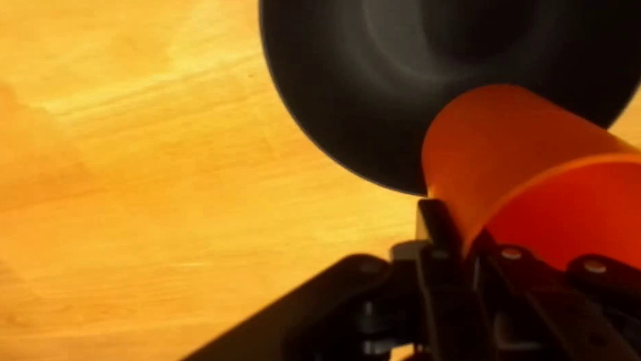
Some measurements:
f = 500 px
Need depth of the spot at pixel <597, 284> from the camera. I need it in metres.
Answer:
0.110
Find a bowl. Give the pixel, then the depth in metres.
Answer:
<397, 56>, 0.294 metres
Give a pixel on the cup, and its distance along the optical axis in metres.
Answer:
<533, 151>, 0.142 metres
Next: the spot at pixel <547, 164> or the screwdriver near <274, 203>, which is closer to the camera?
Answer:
no screwdriver in this image
